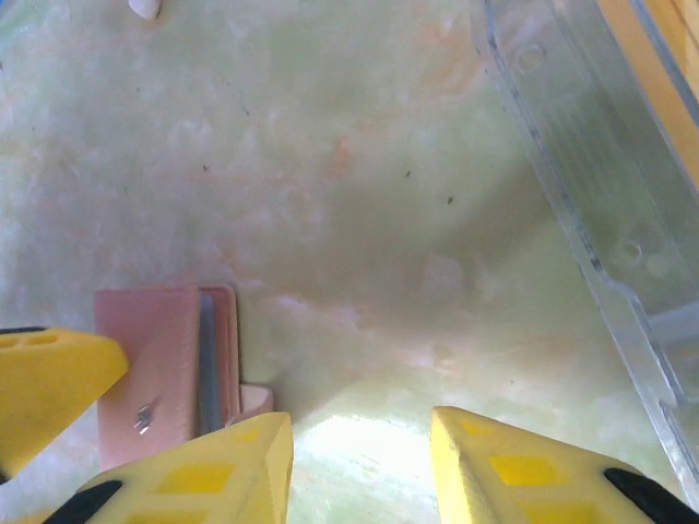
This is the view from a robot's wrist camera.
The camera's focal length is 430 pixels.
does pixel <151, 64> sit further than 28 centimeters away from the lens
No.
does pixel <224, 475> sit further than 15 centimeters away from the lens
No.
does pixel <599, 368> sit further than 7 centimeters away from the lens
Yes.
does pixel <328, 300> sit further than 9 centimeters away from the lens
Yes.
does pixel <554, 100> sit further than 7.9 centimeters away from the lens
Yes.
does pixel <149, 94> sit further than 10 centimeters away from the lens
Yes.
